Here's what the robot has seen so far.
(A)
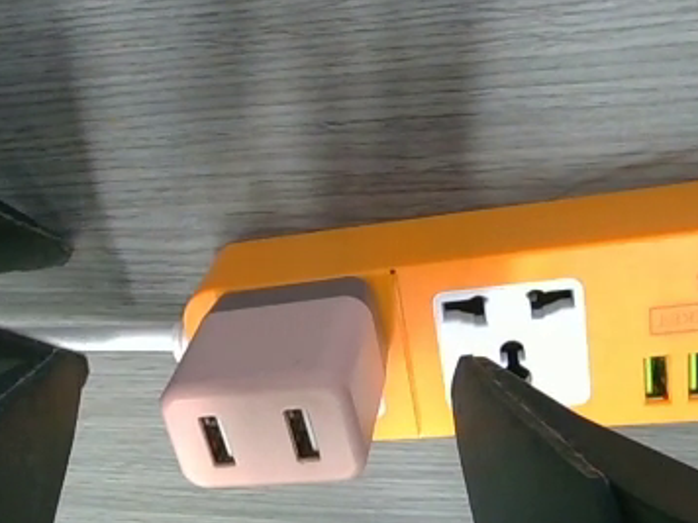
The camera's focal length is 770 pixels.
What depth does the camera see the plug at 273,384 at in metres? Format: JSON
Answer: {"result_m": 0.146}
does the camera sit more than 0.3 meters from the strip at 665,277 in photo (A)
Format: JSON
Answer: {"result": false}
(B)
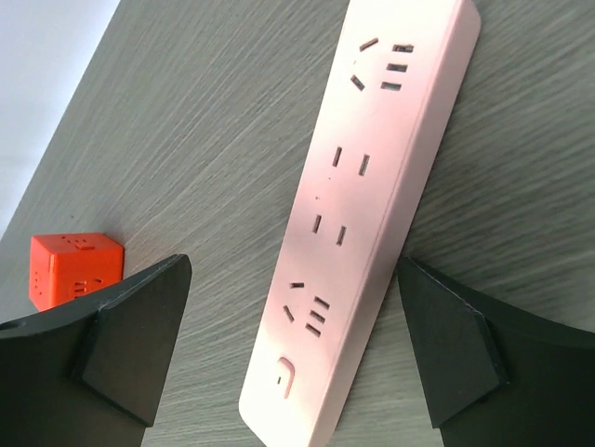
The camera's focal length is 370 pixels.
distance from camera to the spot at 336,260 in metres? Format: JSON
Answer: {"result_m": 0.139}
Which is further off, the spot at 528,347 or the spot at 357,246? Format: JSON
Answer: {"result": "spot at 357,246"}
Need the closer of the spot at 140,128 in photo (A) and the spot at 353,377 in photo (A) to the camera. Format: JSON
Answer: {"result": "spot at 353,377 in photo (A)"}
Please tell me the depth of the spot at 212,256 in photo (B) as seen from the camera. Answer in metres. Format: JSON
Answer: {"result_m": 0.241}
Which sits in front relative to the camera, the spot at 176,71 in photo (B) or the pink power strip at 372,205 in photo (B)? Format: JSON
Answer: {"result": "pink power strip at 372,205 in photo (B)"}
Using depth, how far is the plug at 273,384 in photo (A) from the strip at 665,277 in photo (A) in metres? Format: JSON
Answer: {"result_m": 0.091}
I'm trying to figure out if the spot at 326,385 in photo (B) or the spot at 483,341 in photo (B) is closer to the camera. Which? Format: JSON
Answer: {"result": "spot at 483,341 in photo (B)"}
